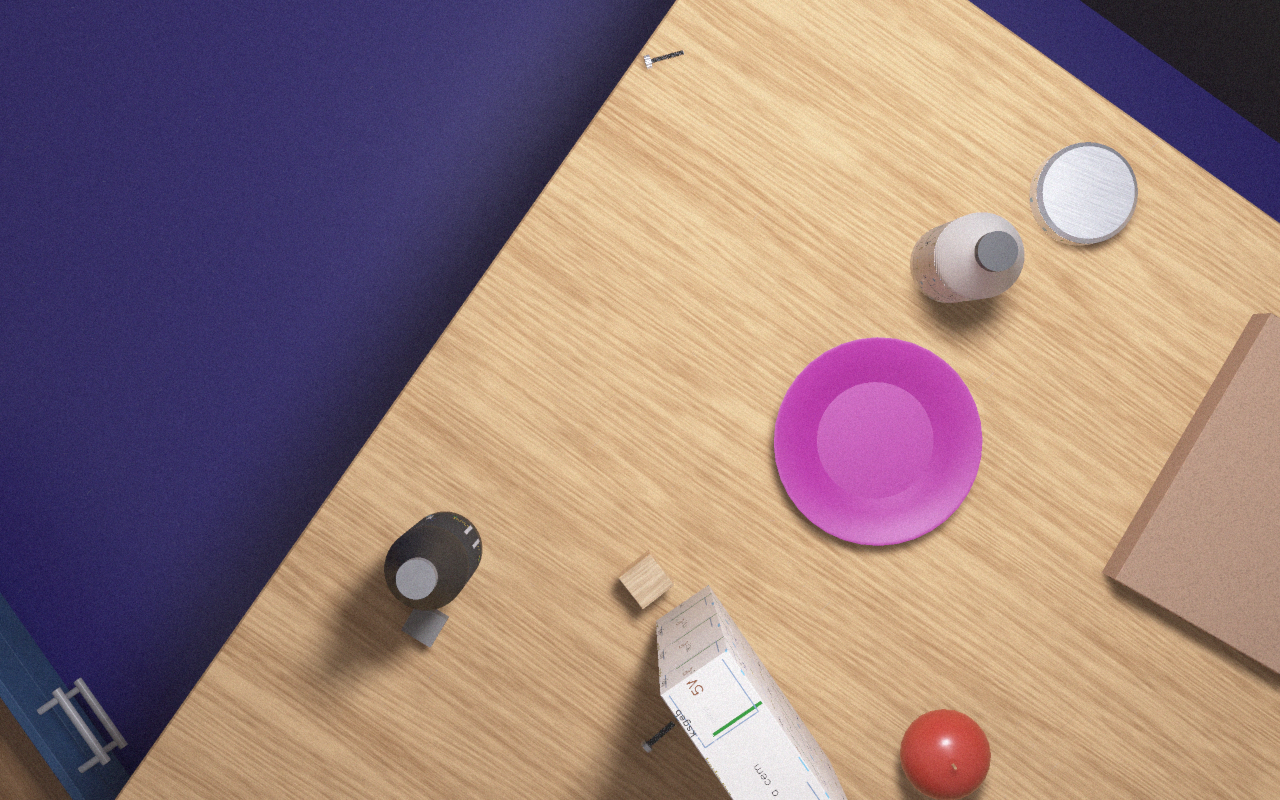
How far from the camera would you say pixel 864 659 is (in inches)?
56.26

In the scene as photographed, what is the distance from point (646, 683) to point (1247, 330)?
1.957 feet

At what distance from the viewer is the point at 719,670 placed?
112.1 centimetres

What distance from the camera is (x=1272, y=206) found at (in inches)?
82.37

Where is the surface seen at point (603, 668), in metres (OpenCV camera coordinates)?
(-0.032, 0.232, 1.429)

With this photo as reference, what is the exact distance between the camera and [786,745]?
1.123 meters

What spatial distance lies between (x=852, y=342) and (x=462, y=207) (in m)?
0.826

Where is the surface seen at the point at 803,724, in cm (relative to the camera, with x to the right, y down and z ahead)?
(14.0, 27.7, 141.0)

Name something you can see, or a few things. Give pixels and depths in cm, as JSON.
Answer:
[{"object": "bottle", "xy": [433, 560], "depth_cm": 126.3}, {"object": "plate", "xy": [878, 441], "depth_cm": 141.9}]

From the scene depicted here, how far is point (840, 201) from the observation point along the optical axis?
141.6 cm

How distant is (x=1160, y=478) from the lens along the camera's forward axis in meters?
1.414

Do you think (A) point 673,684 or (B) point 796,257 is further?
(B) point 796,257

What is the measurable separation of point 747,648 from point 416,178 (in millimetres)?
954

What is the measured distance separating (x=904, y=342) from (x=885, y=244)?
88 mm

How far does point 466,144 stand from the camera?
6.854 feet

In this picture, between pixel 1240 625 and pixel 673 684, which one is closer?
pixel 673 684

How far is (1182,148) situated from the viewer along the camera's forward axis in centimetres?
209.0
